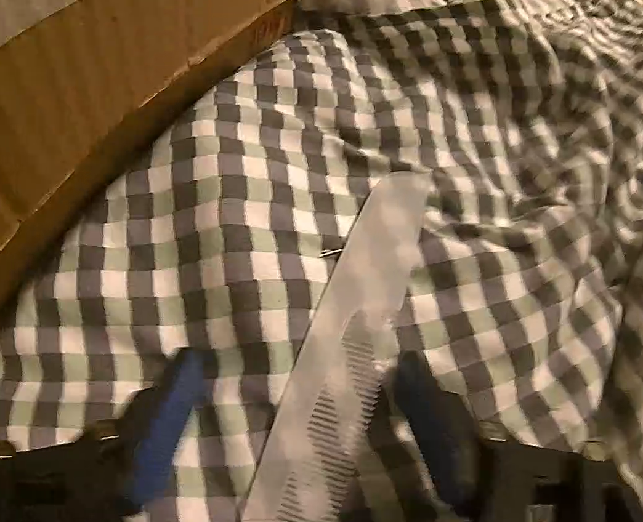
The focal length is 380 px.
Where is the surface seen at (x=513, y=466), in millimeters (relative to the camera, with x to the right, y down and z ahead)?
(39, 41, 61)

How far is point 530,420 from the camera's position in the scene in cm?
11.5

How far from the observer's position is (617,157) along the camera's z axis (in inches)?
6.42

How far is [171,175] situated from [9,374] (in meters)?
0.095

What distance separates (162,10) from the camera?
0.084m

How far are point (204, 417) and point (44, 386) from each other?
0.181ft

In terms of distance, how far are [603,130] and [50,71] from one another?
24.5 centimetres

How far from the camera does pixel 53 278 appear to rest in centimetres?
10.5

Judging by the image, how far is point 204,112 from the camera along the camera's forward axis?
0.140 m

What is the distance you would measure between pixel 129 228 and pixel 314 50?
129 millimetres

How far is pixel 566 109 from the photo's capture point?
17.7 centimetres

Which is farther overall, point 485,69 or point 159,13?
point 485,69

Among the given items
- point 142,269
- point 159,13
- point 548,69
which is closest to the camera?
point 159,13

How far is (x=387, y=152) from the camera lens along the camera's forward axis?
0.163 metres

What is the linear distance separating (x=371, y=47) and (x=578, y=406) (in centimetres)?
20.3

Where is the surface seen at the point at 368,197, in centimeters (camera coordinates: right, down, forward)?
(1.9, -2.5, 15.0)

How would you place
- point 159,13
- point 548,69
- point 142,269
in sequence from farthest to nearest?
1. point 548,69
2. point 142,269
3. point 159,13

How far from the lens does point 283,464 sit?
98 millimetres

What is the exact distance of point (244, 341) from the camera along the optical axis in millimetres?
112

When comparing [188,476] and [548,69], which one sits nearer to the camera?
[188,476]

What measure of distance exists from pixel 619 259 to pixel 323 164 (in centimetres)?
15.0

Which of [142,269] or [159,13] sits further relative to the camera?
[142,269]

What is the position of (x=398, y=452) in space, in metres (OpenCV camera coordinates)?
(0.024, 0.058, 0.103)
